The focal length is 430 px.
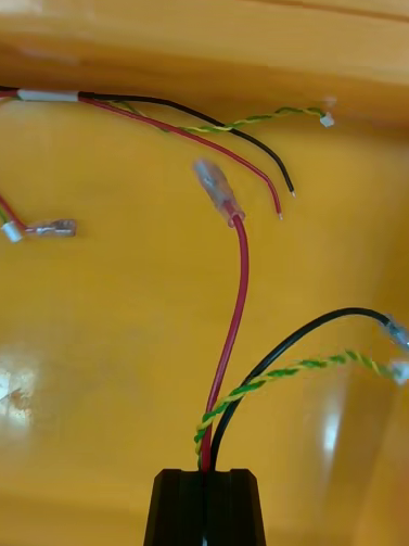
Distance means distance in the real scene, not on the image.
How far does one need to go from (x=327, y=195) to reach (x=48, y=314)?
0.14 meters

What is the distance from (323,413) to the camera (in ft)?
0.73

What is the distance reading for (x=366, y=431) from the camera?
0.737ft

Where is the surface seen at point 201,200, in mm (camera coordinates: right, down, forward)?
(-1, -32, 189)

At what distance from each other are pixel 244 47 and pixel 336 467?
0.21 m

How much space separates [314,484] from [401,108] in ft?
0.65

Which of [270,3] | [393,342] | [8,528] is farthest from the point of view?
[8,528]

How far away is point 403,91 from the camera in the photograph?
0.12 meters

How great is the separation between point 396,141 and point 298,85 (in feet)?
0.23

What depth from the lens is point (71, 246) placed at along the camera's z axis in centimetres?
19.7

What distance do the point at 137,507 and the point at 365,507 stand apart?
13.0cm

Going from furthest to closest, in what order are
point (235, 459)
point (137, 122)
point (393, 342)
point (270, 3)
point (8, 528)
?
1. point (8, 528)
2. point (235, 459)
3. point (393, 342)
4. point (137, 122)
5. point (270, 3)

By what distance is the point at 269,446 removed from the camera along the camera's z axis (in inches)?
9.03

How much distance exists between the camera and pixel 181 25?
110mm

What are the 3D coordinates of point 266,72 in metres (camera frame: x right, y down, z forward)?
(0.018, -0.057, 0.121)

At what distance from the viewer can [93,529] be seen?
0.25 metres

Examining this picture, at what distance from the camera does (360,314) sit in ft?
0.66

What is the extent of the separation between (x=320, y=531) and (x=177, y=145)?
228 mm

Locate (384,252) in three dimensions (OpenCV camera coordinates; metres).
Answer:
(0.082, -0.009, 0.194)

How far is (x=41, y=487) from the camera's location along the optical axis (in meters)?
0.24

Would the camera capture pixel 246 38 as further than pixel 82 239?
No

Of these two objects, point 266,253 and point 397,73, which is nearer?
point 397,73

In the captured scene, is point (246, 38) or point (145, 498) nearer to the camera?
point (246, 38)
